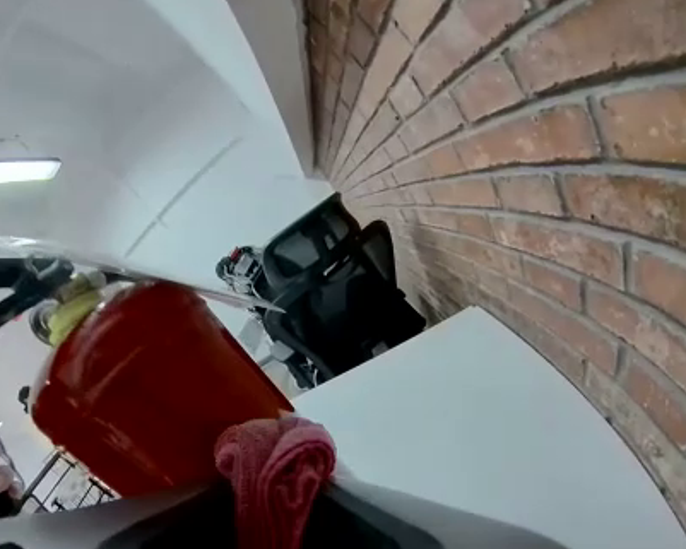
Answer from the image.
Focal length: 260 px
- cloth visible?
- yes
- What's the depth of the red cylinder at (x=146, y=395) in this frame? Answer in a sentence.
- That's 8.0 cm.
